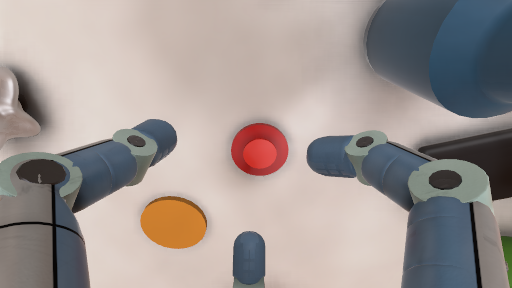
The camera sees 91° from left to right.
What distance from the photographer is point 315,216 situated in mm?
221

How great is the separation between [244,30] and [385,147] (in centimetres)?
10.9

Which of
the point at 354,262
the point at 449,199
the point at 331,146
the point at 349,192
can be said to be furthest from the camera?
the point at 354,262

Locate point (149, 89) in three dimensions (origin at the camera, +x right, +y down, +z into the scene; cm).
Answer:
(-7.2, -3.7, 17.0)

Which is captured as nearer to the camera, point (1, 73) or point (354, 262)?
point (1, 73)

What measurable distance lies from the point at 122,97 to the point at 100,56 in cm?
2.8

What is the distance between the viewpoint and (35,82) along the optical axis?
0.17m

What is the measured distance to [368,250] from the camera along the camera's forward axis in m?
0.24

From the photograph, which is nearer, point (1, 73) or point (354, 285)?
point (1, 73)

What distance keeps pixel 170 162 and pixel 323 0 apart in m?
0.15

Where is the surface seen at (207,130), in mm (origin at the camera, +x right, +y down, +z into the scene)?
(-35, -10, 184)

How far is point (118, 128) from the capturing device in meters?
0.18

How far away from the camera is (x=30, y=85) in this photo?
169 mm

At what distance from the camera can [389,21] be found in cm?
12.5

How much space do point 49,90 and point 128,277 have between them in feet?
0.63

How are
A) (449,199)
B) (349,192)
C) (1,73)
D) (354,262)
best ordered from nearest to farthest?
(449,199), (1,73), (349,192), (354,262)

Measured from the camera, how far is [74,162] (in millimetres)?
73

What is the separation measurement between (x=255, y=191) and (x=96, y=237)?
0.503 ft

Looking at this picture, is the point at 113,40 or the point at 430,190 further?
the point at 113,40

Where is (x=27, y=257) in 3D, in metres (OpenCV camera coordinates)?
(-0.044, 0.022, 0.049)

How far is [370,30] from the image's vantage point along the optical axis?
0.14 m

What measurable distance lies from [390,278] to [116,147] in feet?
0.94

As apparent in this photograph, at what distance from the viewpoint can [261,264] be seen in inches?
5.37
